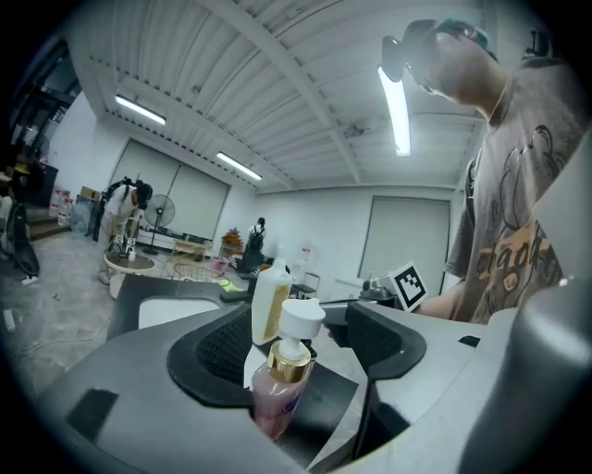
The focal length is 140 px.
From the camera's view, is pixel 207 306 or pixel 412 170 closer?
pixel 207 306

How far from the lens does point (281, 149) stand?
2.646m

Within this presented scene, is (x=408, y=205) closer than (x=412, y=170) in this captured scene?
No

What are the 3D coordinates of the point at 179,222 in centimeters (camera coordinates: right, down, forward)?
(-352.1, -44.5, 337.8)

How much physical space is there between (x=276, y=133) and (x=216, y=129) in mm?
1235

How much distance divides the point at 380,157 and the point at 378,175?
21.57 inches

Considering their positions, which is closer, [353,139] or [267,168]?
[353,139]

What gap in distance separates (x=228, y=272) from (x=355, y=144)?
385.4 cm

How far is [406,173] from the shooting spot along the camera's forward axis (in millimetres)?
2193

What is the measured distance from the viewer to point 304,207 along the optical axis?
3738mm

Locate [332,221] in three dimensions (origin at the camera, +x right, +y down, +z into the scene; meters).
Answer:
(0.767, -0.378, 3.237)

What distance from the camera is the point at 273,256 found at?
3.917 m

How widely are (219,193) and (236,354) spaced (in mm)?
5085

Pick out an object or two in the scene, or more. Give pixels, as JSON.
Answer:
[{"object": "bottle", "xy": [277, 396]}]

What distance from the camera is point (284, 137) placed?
2.278m

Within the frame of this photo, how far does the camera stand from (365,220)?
284.1 centimetres

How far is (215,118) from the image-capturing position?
1899mm

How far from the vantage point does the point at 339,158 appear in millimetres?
2526
